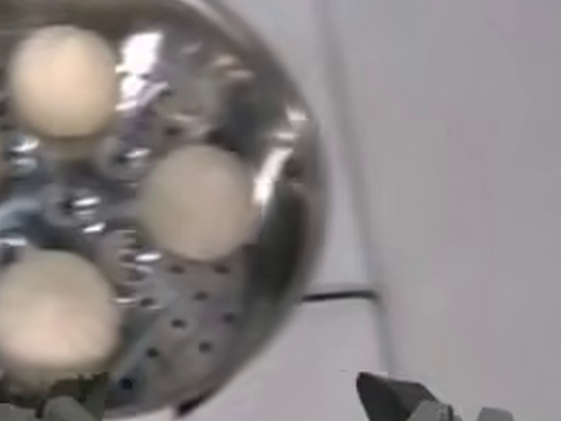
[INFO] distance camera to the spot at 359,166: 27 inches
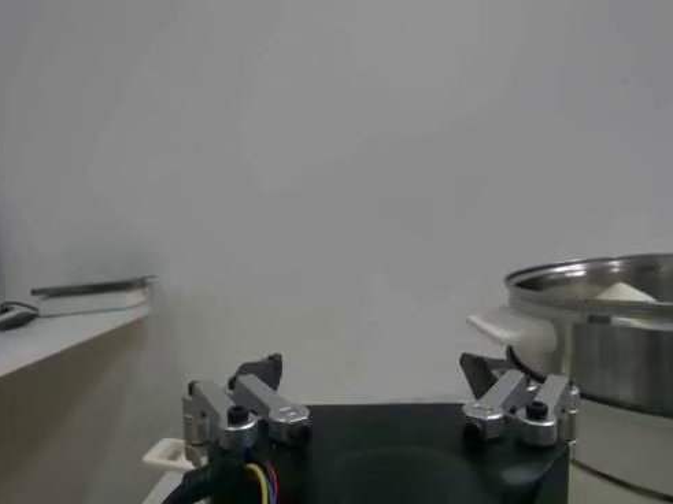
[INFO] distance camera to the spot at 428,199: 26 inches
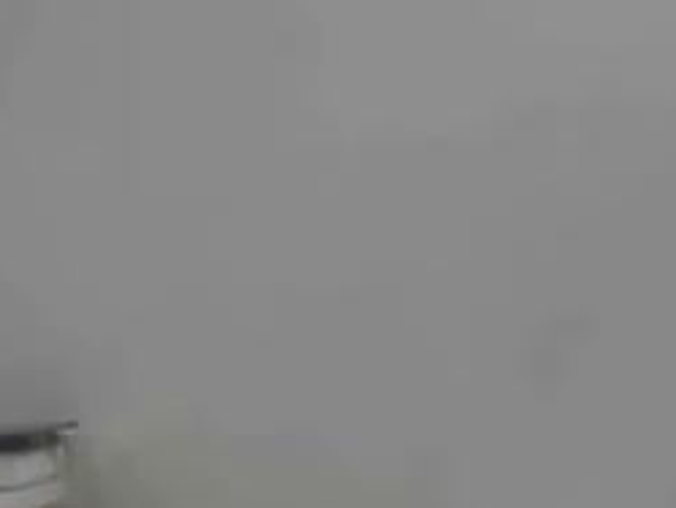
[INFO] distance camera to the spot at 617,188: 25 inches
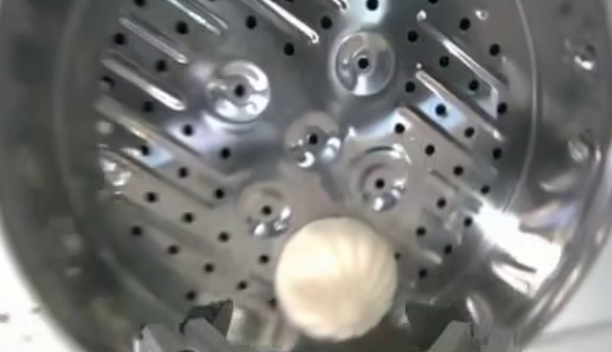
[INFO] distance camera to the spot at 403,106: 11 inches
